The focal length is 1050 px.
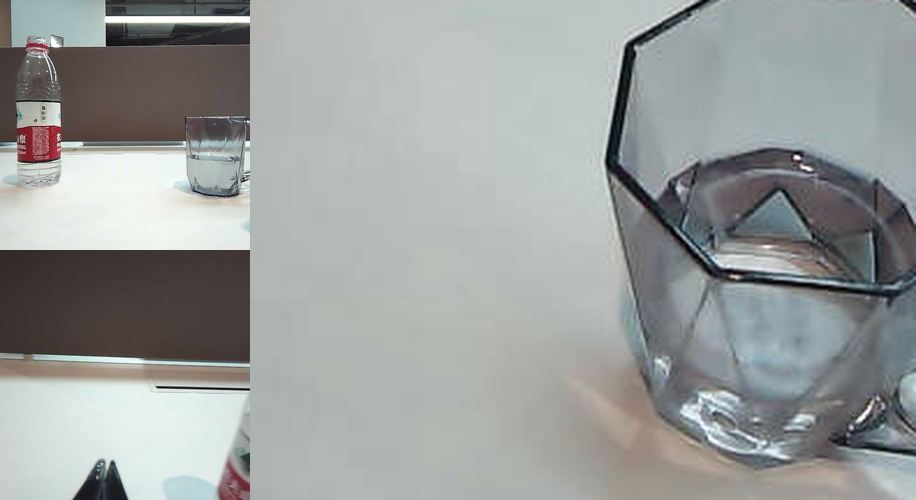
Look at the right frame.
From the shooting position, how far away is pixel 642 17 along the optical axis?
1.180 ft

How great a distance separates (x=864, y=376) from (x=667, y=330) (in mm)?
43

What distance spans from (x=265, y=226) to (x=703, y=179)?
5.38 inches

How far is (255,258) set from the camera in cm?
31.2

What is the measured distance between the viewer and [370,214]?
0.32 meters

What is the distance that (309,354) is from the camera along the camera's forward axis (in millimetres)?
294

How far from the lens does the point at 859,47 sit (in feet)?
0.75

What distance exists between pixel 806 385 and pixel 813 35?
0.08m

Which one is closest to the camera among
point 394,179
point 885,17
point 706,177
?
point 885,17

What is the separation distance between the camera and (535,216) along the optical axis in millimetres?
316

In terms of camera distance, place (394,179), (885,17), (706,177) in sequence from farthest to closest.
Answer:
(394,179), (706,177), (885,17)

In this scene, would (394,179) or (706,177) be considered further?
(394,179)

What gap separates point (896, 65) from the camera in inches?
8.87

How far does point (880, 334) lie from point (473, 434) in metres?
0.12

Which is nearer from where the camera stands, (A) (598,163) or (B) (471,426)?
(B) (471,426)

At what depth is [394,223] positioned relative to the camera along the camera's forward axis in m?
0.32

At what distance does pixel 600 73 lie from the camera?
13.64 inches

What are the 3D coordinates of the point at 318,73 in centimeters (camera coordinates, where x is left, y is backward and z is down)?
(8.9, -35.0, -5.9)

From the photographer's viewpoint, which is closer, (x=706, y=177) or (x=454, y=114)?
(x=706, y=177)

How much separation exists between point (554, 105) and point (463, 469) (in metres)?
0.12

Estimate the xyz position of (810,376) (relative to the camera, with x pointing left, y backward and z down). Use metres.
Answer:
(-0.048, -0.222, 0.026)

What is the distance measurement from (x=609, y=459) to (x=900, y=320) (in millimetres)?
101

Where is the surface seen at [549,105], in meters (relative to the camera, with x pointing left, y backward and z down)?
(0.011, -0.340, -0.047)
